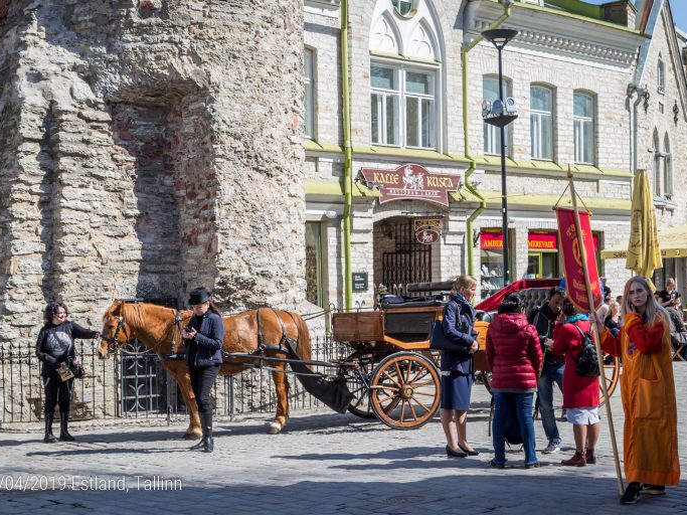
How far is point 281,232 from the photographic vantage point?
15183 millimetres

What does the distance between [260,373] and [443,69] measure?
38.5 feet

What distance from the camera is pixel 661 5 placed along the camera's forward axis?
31.1m

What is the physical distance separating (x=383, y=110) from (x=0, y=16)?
1017 centimetres

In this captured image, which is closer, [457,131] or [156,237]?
[156,237]

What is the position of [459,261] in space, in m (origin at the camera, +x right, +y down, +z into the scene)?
(2.67, 0.08, 24.37)

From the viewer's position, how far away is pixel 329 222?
2172 cm

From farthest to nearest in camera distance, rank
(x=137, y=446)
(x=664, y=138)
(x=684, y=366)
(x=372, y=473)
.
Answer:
(x=664, y=138)
(x=684, y=366)
(x=137, y=446)
(x=372, y=473)

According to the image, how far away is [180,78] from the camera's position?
14.5 m

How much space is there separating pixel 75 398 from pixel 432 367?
16.1ft

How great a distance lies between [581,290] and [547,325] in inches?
86.8

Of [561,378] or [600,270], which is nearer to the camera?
[561,378]

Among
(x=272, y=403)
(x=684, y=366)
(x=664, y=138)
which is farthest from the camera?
(x=664, y=138)

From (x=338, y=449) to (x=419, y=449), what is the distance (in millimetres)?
877

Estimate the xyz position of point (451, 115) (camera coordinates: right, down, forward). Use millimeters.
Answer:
(2479, -3278, 24304)

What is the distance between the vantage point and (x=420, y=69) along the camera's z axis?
78.6 feet

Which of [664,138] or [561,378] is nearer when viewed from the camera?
[561,378]

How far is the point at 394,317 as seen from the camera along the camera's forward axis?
13.3m

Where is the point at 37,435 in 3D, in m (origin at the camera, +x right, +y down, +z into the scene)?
(-3.78, 2.19, 13.05)

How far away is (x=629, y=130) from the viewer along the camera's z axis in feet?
97.0

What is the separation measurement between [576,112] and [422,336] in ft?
53.9

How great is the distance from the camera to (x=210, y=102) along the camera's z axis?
48.0 feet

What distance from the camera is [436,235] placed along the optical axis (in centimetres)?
2360
